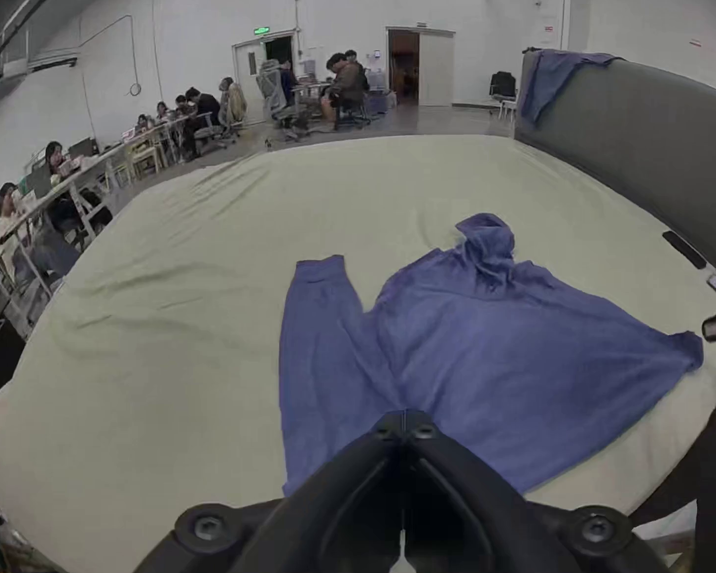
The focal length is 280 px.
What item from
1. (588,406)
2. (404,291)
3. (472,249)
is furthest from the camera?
(472,249)

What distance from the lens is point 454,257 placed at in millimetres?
459

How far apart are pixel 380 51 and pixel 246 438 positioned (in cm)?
740.7

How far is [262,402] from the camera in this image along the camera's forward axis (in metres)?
0.303

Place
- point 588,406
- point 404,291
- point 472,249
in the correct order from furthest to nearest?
point 472,249
point 404,291
point 588,406

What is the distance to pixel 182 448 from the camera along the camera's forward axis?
0.849 ft

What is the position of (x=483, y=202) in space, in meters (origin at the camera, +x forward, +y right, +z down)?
(0.624, 0.305, -0.209)

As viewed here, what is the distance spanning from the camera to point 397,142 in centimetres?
111.4

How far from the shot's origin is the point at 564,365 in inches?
10.96

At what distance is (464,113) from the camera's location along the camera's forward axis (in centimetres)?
541.3

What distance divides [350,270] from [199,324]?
0.868 feet

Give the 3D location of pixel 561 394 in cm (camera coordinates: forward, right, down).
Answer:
(25.2, 23.3, 12.8)

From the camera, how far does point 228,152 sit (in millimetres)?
3744

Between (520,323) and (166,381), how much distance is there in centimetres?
50.4

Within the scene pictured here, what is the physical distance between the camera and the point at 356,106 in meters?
3.750

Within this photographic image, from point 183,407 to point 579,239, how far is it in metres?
0.778

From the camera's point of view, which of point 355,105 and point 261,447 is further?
point 355,105

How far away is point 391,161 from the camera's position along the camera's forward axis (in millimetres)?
906

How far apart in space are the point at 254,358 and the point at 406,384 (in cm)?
19.9

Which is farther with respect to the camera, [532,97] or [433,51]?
[433,51]

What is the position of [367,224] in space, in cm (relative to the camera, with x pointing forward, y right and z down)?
(57.9, 1.8, -13.0)

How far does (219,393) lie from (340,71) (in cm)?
441.7

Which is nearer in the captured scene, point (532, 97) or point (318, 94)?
point (532, 97)
